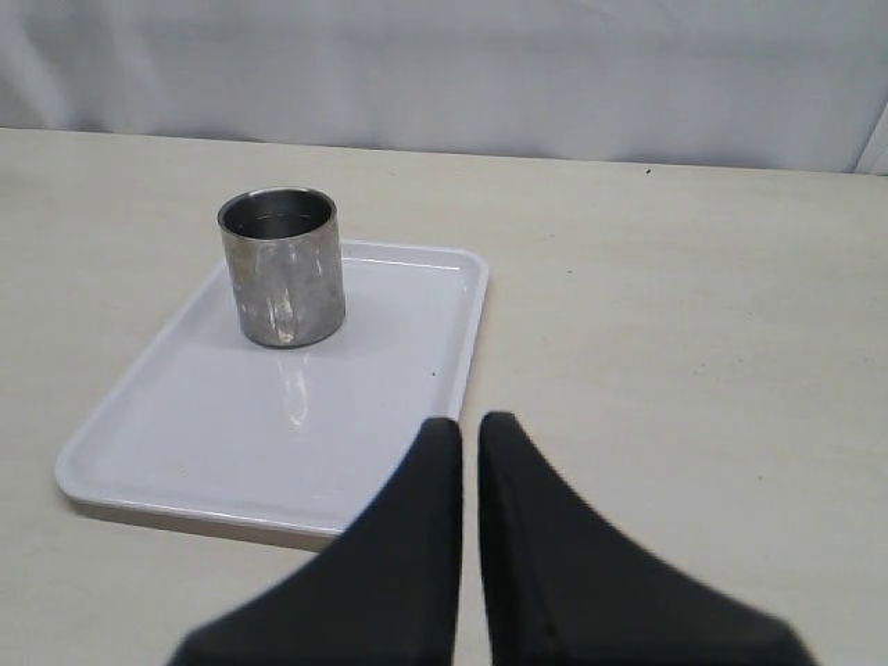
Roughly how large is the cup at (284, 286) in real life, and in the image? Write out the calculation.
Physical span ≈ 10.5 cm
Edges: (274, 187), (291, 346)
Apparent span = √((291 − 274)² + (346 − 187)²) = 160 px
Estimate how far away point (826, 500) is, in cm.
34.1
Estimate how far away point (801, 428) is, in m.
0.38
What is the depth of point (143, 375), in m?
0.40
